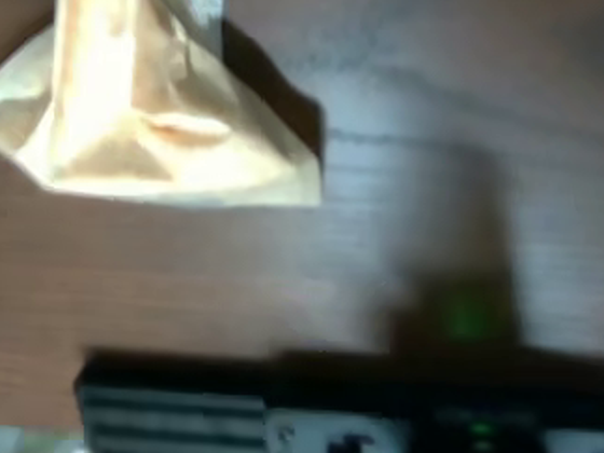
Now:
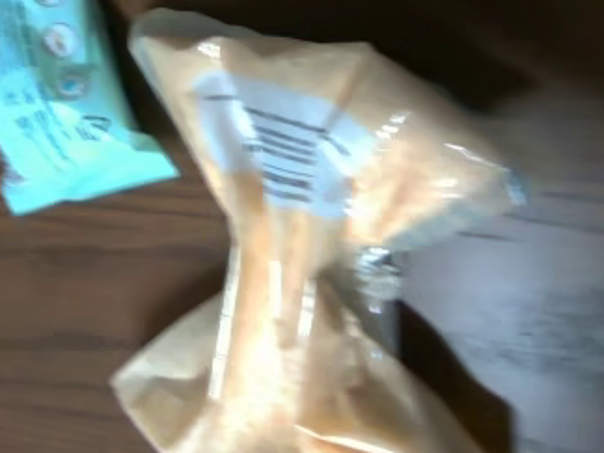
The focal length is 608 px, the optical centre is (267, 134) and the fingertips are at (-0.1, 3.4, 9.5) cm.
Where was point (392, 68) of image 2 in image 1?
out of view
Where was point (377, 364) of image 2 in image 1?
[201, 61]
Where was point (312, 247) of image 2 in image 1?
out of view
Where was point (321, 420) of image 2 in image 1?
[152, 104]
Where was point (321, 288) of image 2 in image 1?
out of view
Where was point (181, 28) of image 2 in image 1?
out of view
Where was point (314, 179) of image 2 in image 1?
out of view
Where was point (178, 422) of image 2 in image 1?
[26, 128]
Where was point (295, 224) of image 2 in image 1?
out of view
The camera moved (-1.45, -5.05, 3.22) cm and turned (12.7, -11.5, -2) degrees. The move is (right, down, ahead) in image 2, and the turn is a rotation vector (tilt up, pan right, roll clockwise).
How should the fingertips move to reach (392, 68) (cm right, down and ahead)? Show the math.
Match in image 1: out of view, so can't triangulate
Depth: about 17.2 cm
Right of the camera = (x - centre x) * depth / focal length = (392 - 267) * 17.2 / 608 = 3.5 cm
Down from the camera = (y - centre y) * depth / focal length = (68 - 134) * 17.2 / 608 = -1.9 cm
From the fingertips = (right, down, depth) - fingertips = (3.5, -1.9, 17.2) - (-0.1, 3.4, 9.5) = (3.6, -5.3, 7.7) cm
Is that point where the fingertips would close? no
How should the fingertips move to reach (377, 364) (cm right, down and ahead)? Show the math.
Match in image 1: (201, 61)
Lens distortion: small
Without the rotation = (201, 61) rotated by (-12.7, 11.5, 2) degrees = (324, 197)
Parallax in y = 197 - 364 = -167 px
Pixels from centre = 197 - 134 = 63 px
Depth = (focal length * move down - pixels from centre * move ahead) / parallax = (608 * (-5.05) - 63 * 3.22) / (-167) = (-3070.4 - 202.86) / (-167) = -3273.26 / (-167) = 19.6 cm
Right of the camera = (x - centre x) * depth / focal length = (377 - 267) * 19.6 / 608 = 3.5 cm
Down from the camera = (y - centre y) * depth / focal length = (364 - 134) * 19.6 / 608 = 7.4 cm
From the fingertips = (right, down, depth) - fingertips = (3.5, 7.4, 19.6) - (-0.1, 3.4, 9.5) = (3.6, 4.0, 10.1) cm
Is that point where the fingertips would close? no
